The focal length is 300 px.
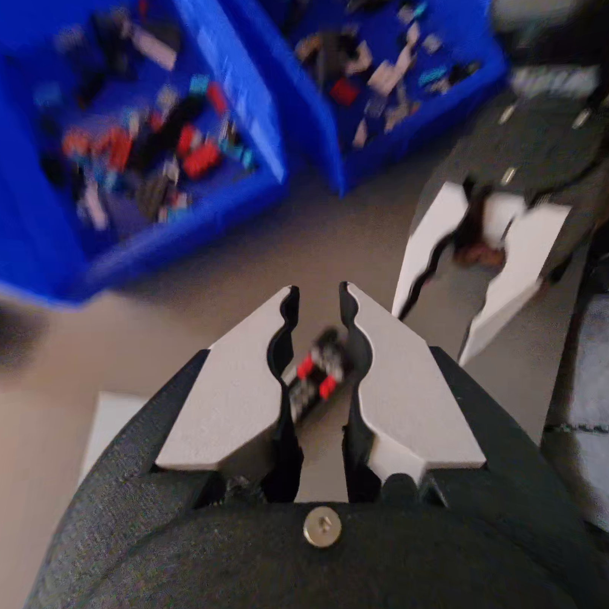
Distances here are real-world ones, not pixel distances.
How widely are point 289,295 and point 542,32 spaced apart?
5.81 inches

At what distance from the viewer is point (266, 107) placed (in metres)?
0.206

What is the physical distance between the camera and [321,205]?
29.9 centimetres

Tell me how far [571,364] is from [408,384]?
0.973 feet

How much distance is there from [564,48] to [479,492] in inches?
7.13

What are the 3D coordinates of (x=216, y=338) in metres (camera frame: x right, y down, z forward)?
(-0.080, 0.032, 0.282)

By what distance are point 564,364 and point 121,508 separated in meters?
0.360

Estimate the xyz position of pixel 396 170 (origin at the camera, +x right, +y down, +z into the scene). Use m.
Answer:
(0.091, -0.130, 0.301)

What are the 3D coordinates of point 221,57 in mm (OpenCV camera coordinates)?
(-60, -181, 239)

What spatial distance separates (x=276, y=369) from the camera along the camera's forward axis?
93 mm

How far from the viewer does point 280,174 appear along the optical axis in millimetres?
245

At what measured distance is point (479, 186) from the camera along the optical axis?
194mm

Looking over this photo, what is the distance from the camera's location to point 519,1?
0.404 ft

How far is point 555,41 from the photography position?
128mm

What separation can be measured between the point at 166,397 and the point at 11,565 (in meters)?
0.336

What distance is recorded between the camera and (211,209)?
24.5cm

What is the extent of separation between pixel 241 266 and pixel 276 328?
200 mm

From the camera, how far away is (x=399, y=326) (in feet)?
0.337
